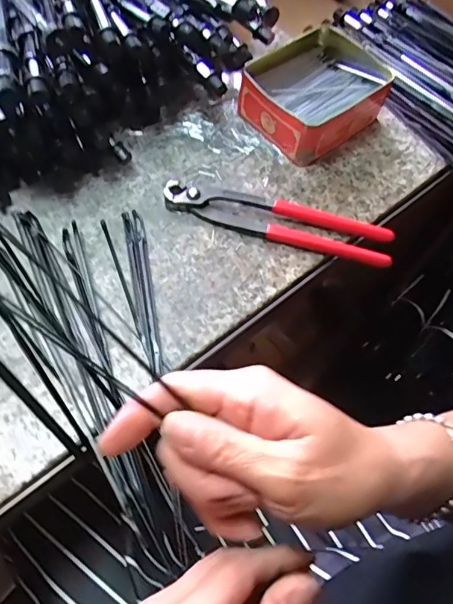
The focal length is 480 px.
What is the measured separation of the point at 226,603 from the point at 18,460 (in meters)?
0.184

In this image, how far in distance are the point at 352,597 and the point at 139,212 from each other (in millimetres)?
332

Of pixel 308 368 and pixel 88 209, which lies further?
pixel 308 368

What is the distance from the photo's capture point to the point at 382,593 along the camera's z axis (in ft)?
1.035

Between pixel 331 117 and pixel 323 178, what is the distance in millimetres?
63

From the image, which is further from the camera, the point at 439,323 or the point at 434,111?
the point at 439,323

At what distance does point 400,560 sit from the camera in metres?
0.336

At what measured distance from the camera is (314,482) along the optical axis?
192 mm

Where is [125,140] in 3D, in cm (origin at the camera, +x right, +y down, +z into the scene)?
(-9.6, -15.4, 45.8)

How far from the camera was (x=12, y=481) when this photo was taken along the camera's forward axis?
314 mm

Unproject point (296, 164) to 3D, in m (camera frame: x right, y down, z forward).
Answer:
(0.066, -0.130, 0.454)

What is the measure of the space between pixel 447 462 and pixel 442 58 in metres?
0.456

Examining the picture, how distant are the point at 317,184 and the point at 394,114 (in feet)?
0.420

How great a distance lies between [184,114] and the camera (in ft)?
1.562

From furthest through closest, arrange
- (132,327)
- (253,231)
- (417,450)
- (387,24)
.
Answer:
(387,24)
(253,231)
(132,327)
(417,450)

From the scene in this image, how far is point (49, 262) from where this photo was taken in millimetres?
385

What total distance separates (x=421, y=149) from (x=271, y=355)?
2.306 feet

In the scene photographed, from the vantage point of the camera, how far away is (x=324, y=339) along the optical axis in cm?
111.0

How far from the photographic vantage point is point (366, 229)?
41.0 cm

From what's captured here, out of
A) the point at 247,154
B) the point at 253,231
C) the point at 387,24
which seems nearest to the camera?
the point at 253,231

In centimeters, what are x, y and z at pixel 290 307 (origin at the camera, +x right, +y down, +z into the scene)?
(14.7, 1.3, 111.7)

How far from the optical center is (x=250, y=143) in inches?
18.19

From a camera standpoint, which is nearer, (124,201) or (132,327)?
(132,327)
